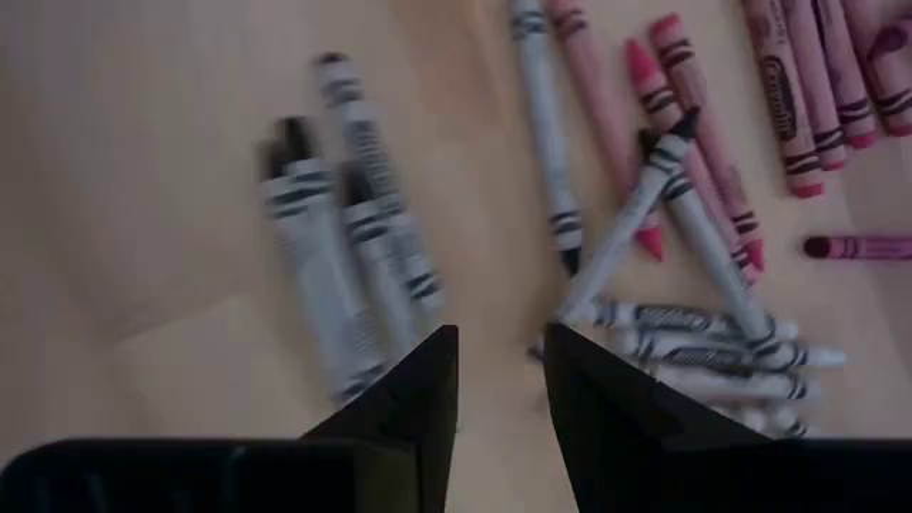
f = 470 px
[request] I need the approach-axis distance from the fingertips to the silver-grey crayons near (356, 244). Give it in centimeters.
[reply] The silver-grey crayons near (356, 244): 3.6 centimeters.
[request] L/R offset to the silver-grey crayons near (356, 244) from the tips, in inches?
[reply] That's 1.6 inches to the left.
